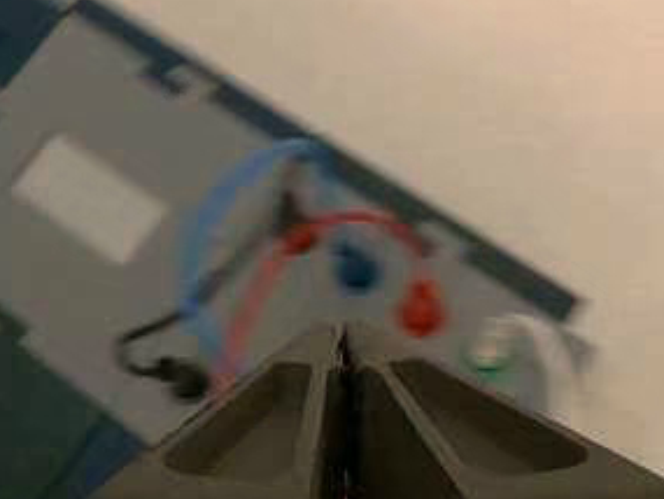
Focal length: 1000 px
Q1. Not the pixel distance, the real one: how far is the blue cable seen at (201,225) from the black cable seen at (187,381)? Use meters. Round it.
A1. Roughly 0.05 m

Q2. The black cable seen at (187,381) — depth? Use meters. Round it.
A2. Roughly 0.30 m

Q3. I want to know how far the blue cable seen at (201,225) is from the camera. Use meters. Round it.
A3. Roughly 0.32 m

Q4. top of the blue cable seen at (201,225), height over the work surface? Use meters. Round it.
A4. Roughly 0.09 m

